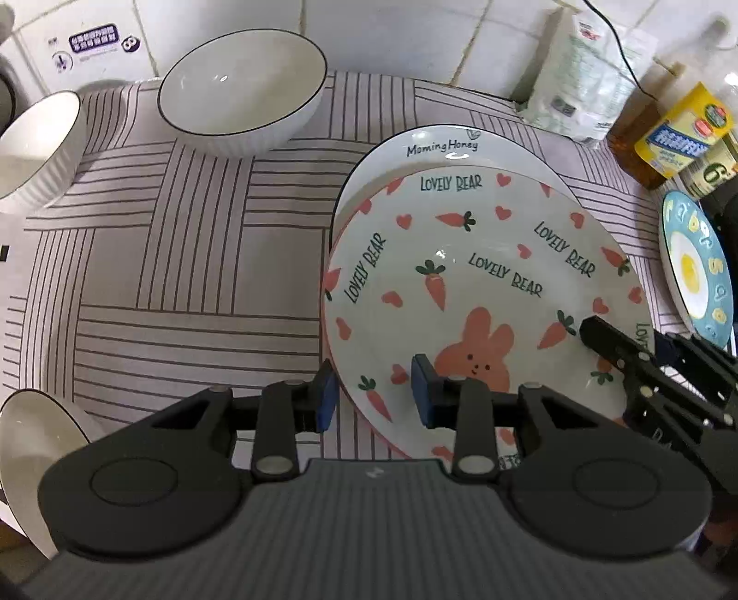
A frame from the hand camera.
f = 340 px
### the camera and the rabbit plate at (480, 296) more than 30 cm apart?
no

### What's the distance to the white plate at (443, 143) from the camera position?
Somewhere near 22.1 cm.

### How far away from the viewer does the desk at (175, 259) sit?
The desk at (175, 259) sits about 20.3 cm away.

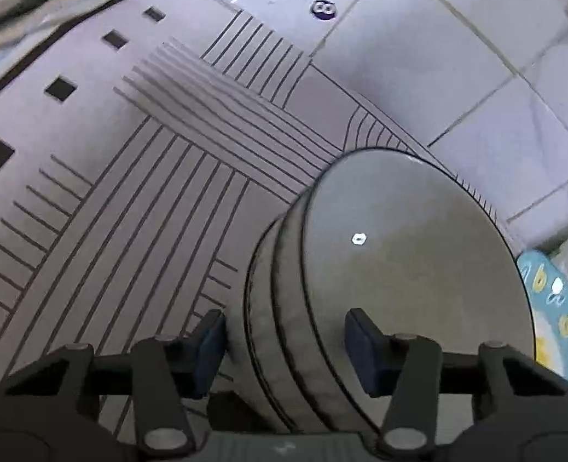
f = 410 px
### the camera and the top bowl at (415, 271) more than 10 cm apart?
yes

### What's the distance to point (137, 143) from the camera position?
Somewhere near 20.7 cm.

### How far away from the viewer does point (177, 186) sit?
Point (177, 186) sits about 20.9 cm away.

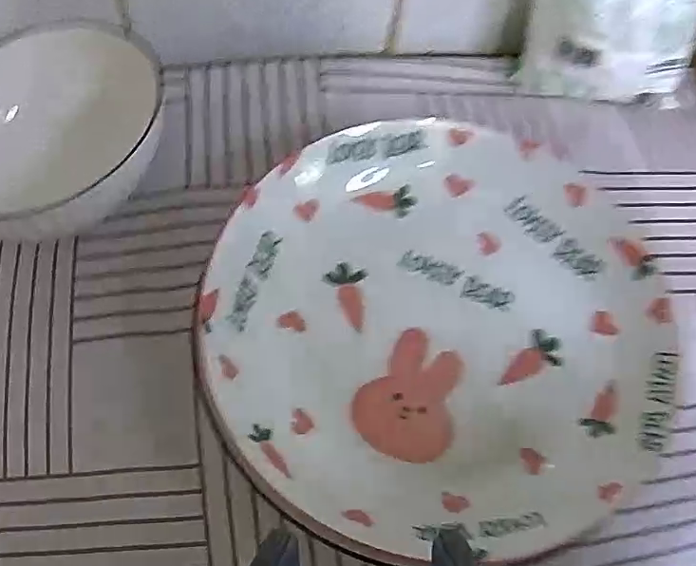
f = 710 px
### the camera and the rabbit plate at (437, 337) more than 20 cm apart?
yes

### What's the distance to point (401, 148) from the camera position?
Somewhere near 32.1 cm.

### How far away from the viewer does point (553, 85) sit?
Point (553, 85) sits about 38.2 cm away.

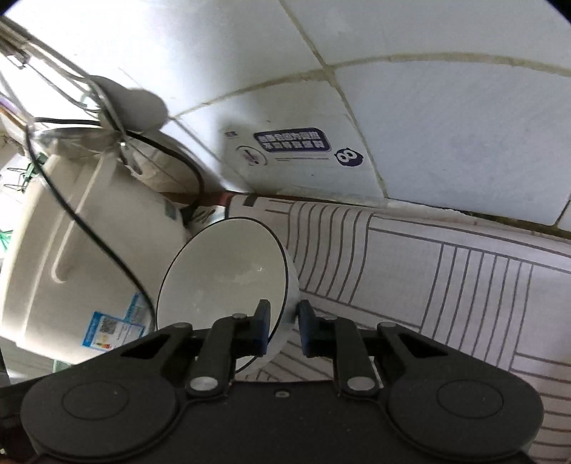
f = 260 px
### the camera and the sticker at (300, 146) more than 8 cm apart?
yes

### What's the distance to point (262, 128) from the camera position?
Somewhere near 18.1 cm.

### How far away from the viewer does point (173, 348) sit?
Point (173, 348) sits about 7.2 cm away.

